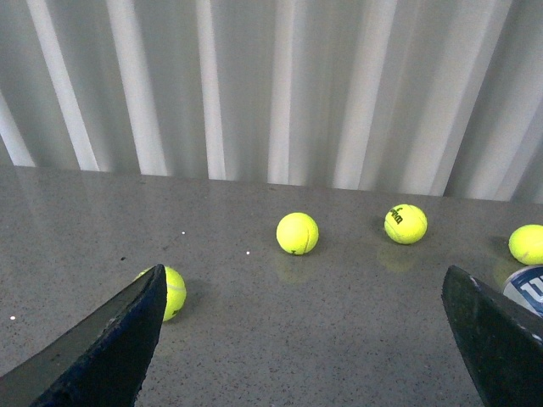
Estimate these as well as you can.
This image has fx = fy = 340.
Tell me if the tennis can near (x=528, y=287) is beyond 600 mm from the camera. Reply YES or NO.
NO

How far back from the lens is the spot at pixel (x=38, y=50)?
656 mm

Does the gap between the lens and the spot at pixel (x=159, y=310) exceed 240 mm? Reply YES or NO.
NO

depth from camera for the spot at pixel (x=151, y=296)
88 mm

In three-dimensional space, how far apart are the tennis can near (x=528, y=287) and the spot at pixel (x=159, y=310)?
435 mm

